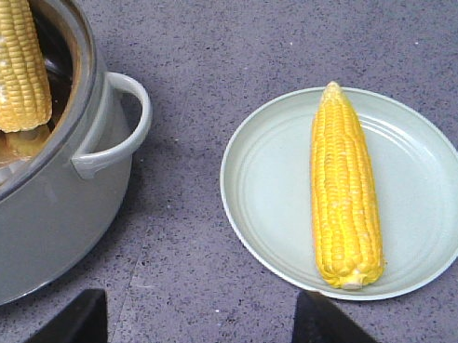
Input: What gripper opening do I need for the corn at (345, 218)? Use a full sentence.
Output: The physical width of the corn at (345, 218) comes out to 45 millimetres.
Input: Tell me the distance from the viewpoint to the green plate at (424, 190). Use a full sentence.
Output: The distance from the camera to the green plate at (424, 190) is 382 millimetres.
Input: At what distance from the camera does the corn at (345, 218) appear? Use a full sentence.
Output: The estimated depth of the corn at (345, 218) from the camera is 329 millimetres.
